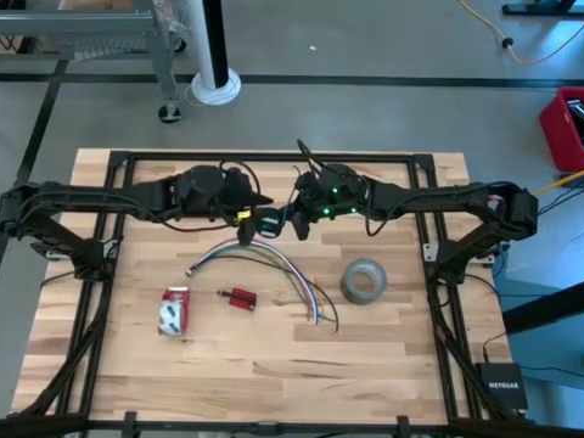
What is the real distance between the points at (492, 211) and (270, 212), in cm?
42.0
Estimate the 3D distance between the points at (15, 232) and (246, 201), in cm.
44.1
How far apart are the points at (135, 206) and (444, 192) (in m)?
0.578
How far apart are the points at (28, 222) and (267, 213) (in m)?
0.446
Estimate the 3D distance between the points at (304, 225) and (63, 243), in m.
0.511
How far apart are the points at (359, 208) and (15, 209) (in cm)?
64.9
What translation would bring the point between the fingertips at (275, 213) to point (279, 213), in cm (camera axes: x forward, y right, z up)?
-1.5, 0.8, 0.0
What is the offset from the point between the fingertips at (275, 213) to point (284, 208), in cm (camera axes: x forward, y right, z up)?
-1.4, 2.0, 1.1
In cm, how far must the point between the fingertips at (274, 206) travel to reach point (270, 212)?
2.9
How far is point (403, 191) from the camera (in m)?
0.783
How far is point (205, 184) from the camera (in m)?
0.697
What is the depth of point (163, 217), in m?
0.738
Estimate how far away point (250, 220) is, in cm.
77.2
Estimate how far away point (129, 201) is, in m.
0.719
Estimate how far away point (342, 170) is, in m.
0.785
